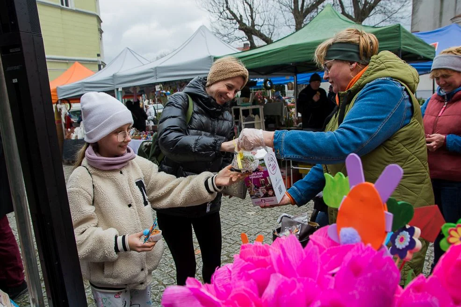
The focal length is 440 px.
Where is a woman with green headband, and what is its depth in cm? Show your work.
Position in the image: (359, 125)
Edge pixels: (350, 28), (402, 282)
Size in pixels = √((402 - 350)² + (282 - 28)²) = 259 px
Real size ≈ 93.9 cm
Depth = focal length × real size / size in pixels = 440 × 93.9 / 259 = 159.5 cm
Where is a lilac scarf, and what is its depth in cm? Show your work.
Position in the image: (108, 161)
Edge pixels: (86, 159), (135, 157)
Size in pixels = √((135 - 86)² + (159 - 157)²) = 49 px
Real size ≈ 19.1 cm
Depth = focal length × real size / size in pixels = 440 × 19.1 / 49 = 171.5 cm
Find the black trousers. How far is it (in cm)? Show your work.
Position in the image: (185, 244)
Edge pixels: (179, 217), (210, 282)
Size in pixels = √((210 - 179)² + (282 - 217)²) = 72 px
Real size ≈ 35.5 cm
Depth = focal length × real size / size in pixels = 440 × 35.5 / 72 = 216.9 cm
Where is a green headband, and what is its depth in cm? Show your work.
Position in the image: (345, 53)
Edge pixels: (327, 50), (369, 59)
Size in pixels = √((369 - 327)² + (59 - 50)²) = 43 px
Real size ≈ 16.7 cm
Depth = focal length × real size / size in pixels = 440 × 16.7 / 43 = 170.9 cm
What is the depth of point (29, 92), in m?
1.34
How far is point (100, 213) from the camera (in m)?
1.69
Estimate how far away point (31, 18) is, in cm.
133.3
